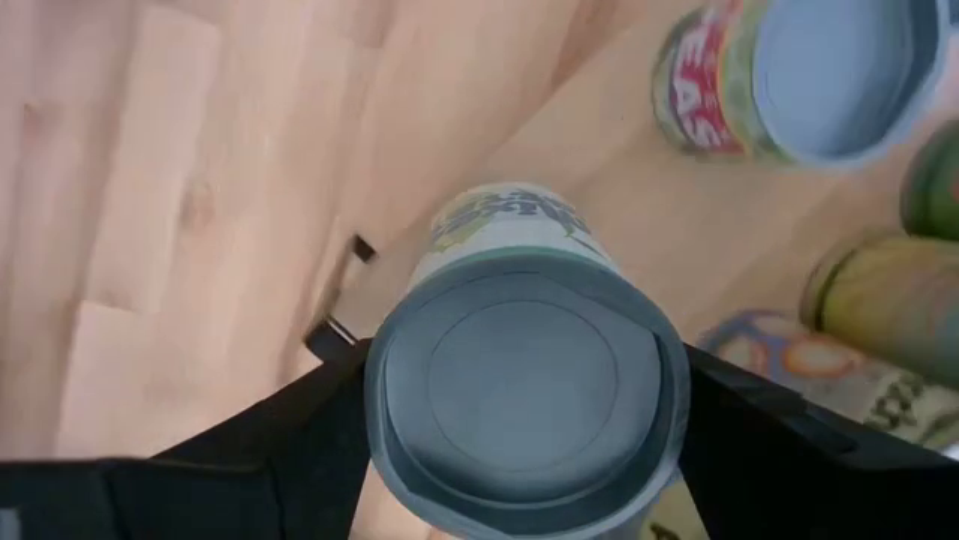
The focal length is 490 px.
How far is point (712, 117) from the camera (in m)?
0.162
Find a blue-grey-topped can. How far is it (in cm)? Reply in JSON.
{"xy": [528, 369], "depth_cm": 9.7}
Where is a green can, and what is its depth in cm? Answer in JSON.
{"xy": [931, 188], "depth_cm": 21.1}
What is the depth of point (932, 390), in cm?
15.5
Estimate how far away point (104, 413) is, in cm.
32.8
